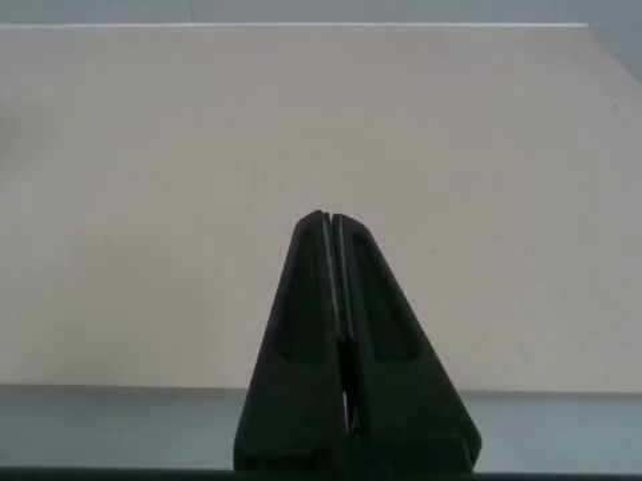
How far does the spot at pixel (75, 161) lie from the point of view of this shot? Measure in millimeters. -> It's roughly 472 millimeters from the lens.
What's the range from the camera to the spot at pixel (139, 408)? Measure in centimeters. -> Depth: 35 centimeters.
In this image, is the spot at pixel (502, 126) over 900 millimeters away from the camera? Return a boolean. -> False
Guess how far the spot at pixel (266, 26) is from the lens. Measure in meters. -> I'd estimate 0.69 meters.
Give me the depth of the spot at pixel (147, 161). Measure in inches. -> It's 19 inches away.
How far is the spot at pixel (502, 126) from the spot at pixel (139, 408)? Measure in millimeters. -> About 499 millimeters apart.
